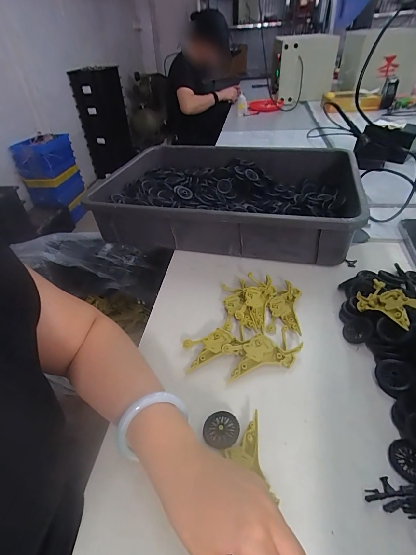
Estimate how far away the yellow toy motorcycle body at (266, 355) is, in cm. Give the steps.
Edges: (221, 352), (302, 343)
Physical span ≈ 10.3 cm
Span in the image = √((302 - 221)² + (352 - 343)²) = 81 px
Focal length ≈ 300 px
Distance = focal length × physical span / span in the image = 300 × 10.3 / 81 = 38.1 cm
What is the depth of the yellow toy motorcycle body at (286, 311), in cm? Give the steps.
Edges: (287, 281), (287, 328)
Physical span ≈ 7.1 cm
Span in the image = 328 - 281 = 47 px
Distance = focal length × physical span / span in the image = 300 × 7.1 / 47 = 45.3 cm
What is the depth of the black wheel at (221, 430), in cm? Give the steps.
Edges: (221, 410), (221, 450)
Physical span ≈ 4.2 cm
Span in the image = 450 - 410 = 40 px
Distance = focal length × physical span / span in the image = 300 × 4.2 / 40 = 31.5 cm
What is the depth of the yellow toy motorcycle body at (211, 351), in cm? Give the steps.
Edges: (187, 370), (241, 347)
Physical span ≈ 7.9 cm
Span in the image = √((241 - 187)² + (370 - 347)²) = 59 px
Distance = focal length × physical span / span in the image = 300 × 7.9 / 59 = 40.2 cm
